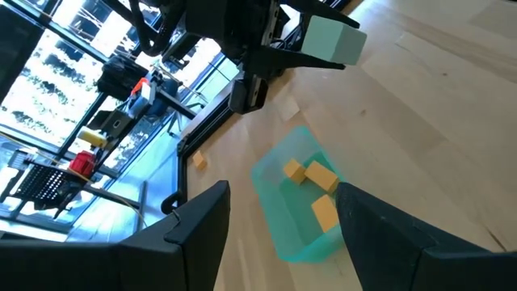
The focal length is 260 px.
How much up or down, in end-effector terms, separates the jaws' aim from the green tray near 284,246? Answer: Down: 197 mm
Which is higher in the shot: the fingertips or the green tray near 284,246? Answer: The fingertips
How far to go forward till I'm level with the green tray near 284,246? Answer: Approx. 197 mm
